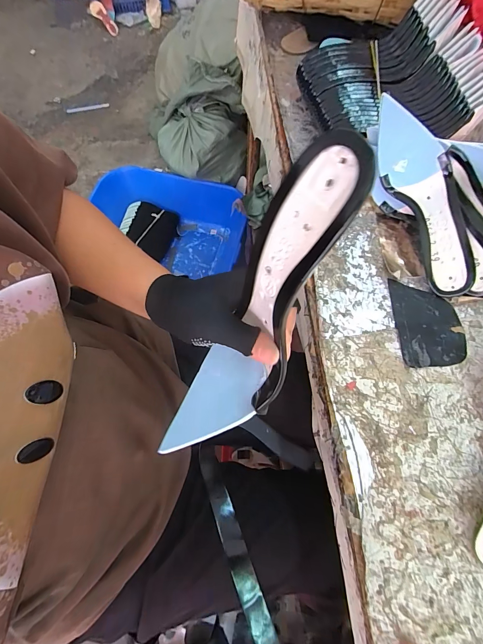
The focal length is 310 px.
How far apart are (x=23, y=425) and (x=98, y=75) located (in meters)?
2.180

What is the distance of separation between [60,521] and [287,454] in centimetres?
27.4

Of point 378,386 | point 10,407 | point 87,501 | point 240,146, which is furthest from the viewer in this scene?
point 240,146

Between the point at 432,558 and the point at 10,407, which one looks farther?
the point at 432,558

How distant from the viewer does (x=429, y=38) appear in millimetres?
425

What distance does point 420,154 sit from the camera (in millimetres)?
372

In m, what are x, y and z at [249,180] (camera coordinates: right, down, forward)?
(0.026, -0.480, 1.041)

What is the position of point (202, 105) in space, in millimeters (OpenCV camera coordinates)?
(-131, -730, 1040)

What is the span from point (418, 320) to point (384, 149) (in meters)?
0.215

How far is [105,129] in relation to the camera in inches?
62.42

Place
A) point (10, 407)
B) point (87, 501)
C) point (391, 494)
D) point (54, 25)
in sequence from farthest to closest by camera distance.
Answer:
point (54, 25) > point (391, 494) > point (87, 501) > point (10, 407)

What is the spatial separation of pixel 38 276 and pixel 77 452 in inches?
6.26

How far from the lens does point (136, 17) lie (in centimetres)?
188.3

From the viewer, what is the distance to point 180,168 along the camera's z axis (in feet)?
3.675

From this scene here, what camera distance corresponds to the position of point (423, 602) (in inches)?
11.16

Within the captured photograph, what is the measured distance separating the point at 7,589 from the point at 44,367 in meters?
0.131

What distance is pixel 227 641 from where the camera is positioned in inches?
32.03

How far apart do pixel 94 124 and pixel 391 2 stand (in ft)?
5.302

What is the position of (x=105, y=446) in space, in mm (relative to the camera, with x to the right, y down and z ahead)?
(-129, 118, 292)

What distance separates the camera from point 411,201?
39.7cm

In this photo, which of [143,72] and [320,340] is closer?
[320,340]

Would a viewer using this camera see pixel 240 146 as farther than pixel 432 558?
Yes

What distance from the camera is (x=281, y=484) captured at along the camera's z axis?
0.450 metres
